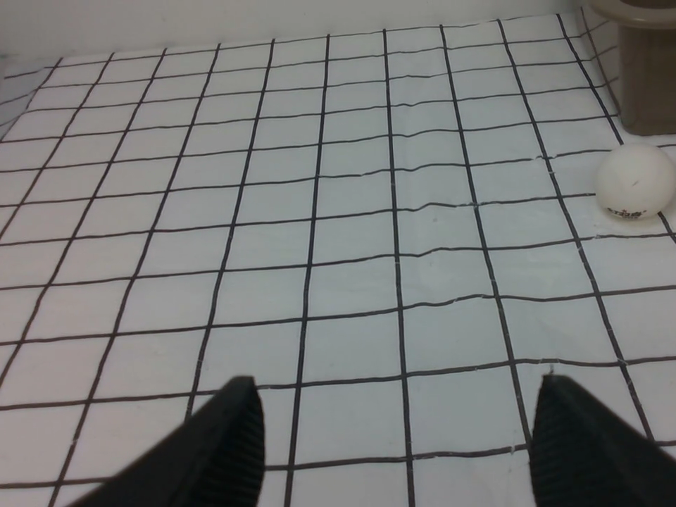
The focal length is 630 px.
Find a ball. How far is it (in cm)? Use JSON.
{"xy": [636, 171], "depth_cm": 32.3}
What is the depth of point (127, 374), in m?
0.30
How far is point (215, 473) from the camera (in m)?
0.09
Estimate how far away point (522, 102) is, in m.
0.44
